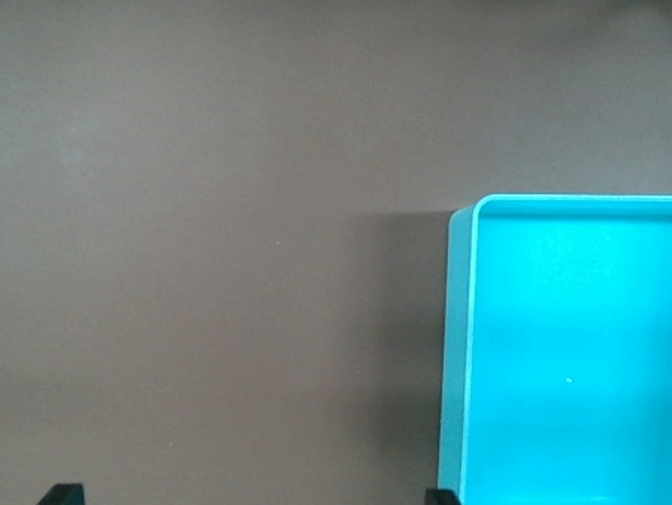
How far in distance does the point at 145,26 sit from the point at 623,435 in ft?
1.81

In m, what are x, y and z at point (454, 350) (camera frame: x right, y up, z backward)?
(0.095, -0.079, -0.467)

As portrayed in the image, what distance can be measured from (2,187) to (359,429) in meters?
0.38

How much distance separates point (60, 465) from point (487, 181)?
0.46 m

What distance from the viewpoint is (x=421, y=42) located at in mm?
499

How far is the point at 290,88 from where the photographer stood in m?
0.49

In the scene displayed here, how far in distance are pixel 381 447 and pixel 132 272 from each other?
0.27 metres

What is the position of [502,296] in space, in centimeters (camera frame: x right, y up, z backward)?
(14.5, -3.9, -51.5)

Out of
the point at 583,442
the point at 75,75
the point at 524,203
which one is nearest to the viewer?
the point at 524,203

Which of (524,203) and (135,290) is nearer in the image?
(524,203)

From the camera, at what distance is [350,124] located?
49.9 centimetres

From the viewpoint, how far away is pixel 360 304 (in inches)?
19.99

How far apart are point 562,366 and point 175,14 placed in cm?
45.2

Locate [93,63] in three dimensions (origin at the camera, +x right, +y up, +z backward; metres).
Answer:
(-0.205, 0.159, -0.483)

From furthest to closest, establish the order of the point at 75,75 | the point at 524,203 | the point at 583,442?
1. the point at 583,442
2. the point at 75,75
3. the point at 524,203

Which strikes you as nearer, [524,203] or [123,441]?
[524,203]

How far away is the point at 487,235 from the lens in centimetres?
51.2

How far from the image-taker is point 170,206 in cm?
49.3

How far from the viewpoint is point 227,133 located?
1.618 ft

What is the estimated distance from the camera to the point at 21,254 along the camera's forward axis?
0.49 m

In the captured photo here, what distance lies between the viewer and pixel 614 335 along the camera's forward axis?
0.52 metres

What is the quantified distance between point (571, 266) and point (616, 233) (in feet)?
0.16

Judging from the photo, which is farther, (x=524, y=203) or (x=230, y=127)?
(x=230, y=127)
